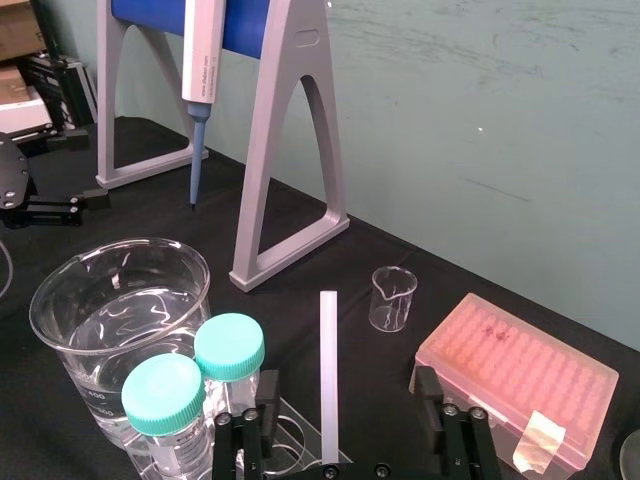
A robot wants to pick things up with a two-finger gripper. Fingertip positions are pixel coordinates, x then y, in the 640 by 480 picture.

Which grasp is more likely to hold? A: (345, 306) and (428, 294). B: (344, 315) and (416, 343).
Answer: A

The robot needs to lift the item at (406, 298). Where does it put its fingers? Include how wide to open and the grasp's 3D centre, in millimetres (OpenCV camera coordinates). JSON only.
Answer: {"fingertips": [[357, 296], [422, 312]], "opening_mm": 60, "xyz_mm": [60, 53, 361]}

